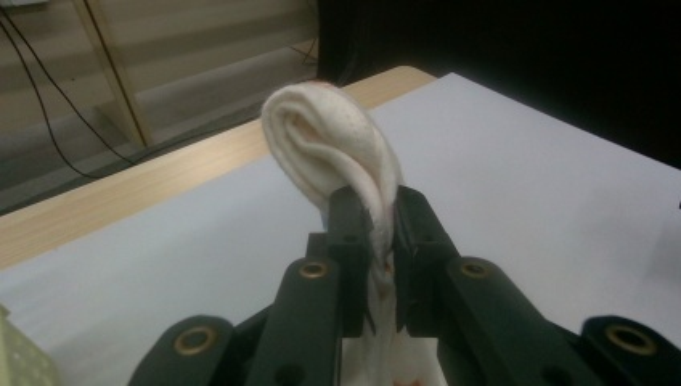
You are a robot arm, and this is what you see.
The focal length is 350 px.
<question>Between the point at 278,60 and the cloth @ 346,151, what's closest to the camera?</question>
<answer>the cloth @ 346,151</answer>
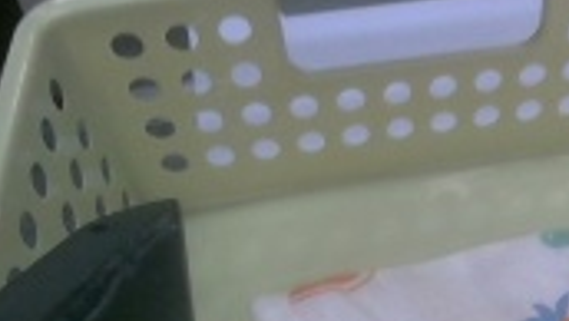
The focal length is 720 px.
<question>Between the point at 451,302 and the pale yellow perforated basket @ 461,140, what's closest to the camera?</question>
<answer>the point at 451,302</answer>
